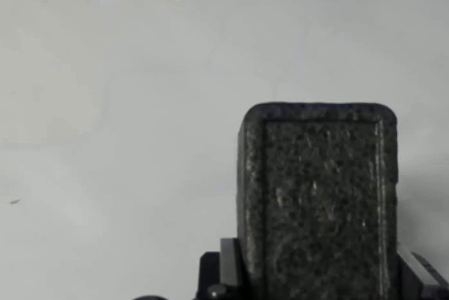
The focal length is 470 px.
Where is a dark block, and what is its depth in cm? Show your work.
Location: (323, 237)
Edges: (237, 236), (396, 232)
Apparent size = √((396 - 237)² + (236 - 232)²) = 159 px
Physical size ≈ 4.9 cm
Distance from the camera = focal length · physical size / apparent size = 470 · 4.9 / 159 = 14.5 cm
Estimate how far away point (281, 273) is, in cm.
14.2
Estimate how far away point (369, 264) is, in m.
0.14
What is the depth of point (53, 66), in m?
0.28
